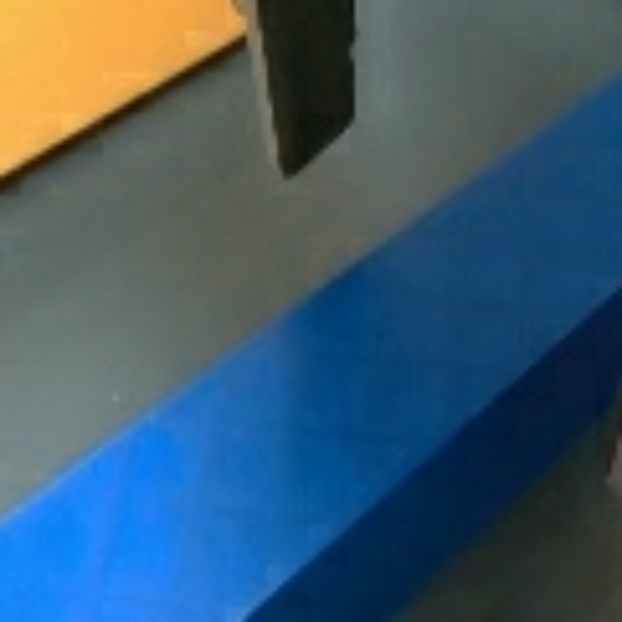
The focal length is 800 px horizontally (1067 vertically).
- What is the depth value of the spot at pixel (501, 454)? Roughly is fine.
- The distance from the camera to the spot at pixel (501, 454) is 16 centimetres.
- Measure how far the spot at pixel (64, 295) and the spot at pixel (187, 100) are from each other. Roughly is fine.
- The distance from the spot at pixel (64, 295) to the spot at pixel (187, 100) is 7 centimetres.
- What is the distance between the camera and the spot at pixel (197, 578)? Roughly is fine.
- The image puts the spot at pixel (197, 578) at a depth of 13 centimetres.
- Which one is more distant from the lens: the spot at pixel (187, 100) or the spot at pixel (449, 295)?
- Between the spot at pixel (449, 295) and the spot at pixel (187, 100), the one that lies farther from the camera is the spot at pixel (187, 100).
- For this image, is the spot at pixel (552, 537) less than 10 centimetres away from the camera?
- Nope.
- Which is nearer to the camera, would you say: the spot at pixel (562, 408) or the spot at pixel (64, 295)?
- Of the spot at pixel (562, 408) and the spot at pixel (64, 295), the lower depth value goes to the spot at pixel (562, 408).
- What's the 3D distance the spot at pixel (562, 408) to the spot at pixel (552, 537)? Roughly is fine.
- The distance separating the spot at pixel (562, 408) and the spot at pixel (552, 537) is roughly 2 centimetres.
